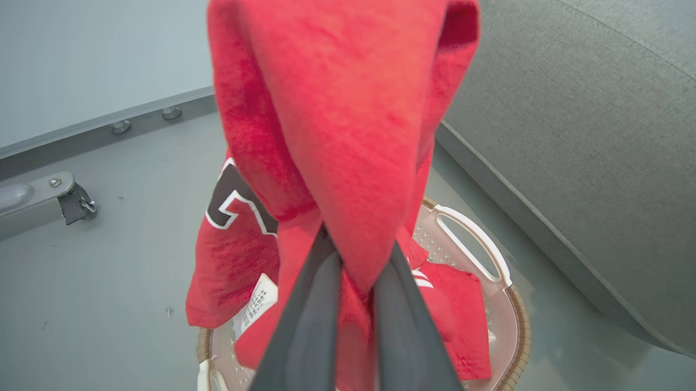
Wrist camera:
What distance is point (515, 225) from the camera at?

0.489 meters.

What distance separates point (508, 48) from point (180, 360)?

0.594 meters.

From this vantage point, how far off is point (84, 346)?

0.341 meters.

Judging by depth only, is point (508, 48) nearer to the viewer than point (81, 196)? Return a boolean.

True

Estimate how far from the lens point (180, 360) is.

0.347 meters.

Depth reading at point (62, 344)?

0.339 meters.

